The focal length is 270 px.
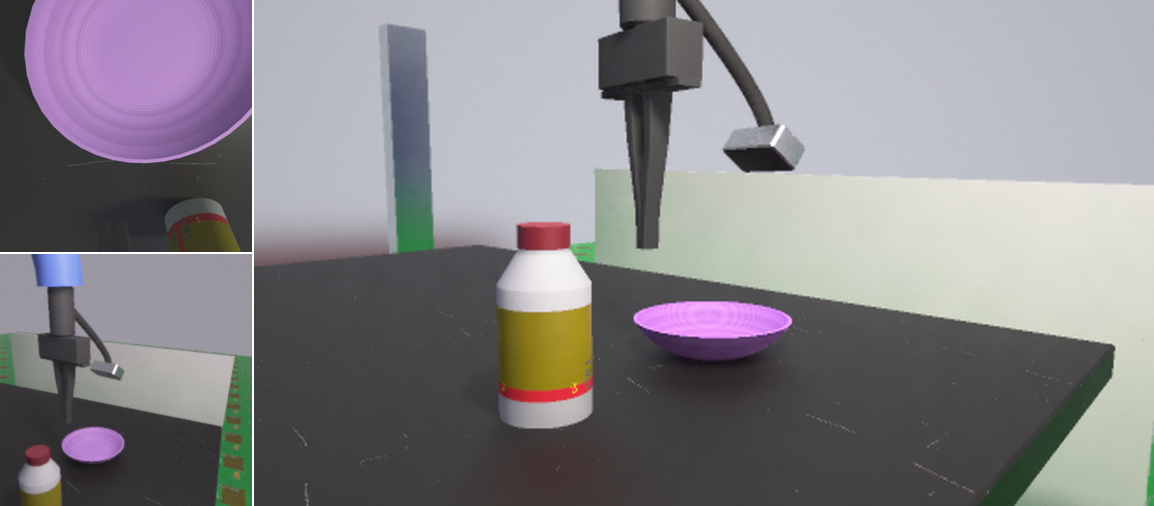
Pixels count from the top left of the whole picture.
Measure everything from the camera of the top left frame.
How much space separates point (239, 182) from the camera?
0.230 meters

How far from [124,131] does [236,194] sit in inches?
5.16

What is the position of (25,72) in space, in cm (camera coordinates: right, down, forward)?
(-5.8, -3.1, 15.5)

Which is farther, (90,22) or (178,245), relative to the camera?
(178,245)

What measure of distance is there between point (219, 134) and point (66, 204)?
5.57 inches

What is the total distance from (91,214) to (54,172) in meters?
0.061

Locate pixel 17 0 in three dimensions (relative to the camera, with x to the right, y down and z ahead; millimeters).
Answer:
(-53, -62, 132)

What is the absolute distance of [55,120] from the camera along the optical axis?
145 millimetres

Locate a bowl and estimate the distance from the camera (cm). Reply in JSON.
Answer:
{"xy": [151, 71], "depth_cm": 15.7}

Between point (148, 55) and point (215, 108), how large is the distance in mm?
51

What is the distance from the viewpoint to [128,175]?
0.215 m

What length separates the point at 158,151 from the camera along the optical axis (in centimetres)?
17.0

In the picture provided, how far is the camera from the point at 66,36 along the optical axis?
0.134m

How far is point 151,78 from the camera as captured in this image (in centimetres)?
16.0

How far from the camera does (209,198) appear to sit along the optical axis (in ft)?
0.789

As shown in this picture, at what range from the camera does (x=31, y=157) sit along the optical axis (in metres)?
0.195

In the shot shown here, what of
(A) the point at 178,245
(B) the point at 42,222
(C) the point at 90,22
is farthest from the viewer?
(B) the point at 42,222

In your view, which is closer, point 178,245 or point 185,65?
point 185,65
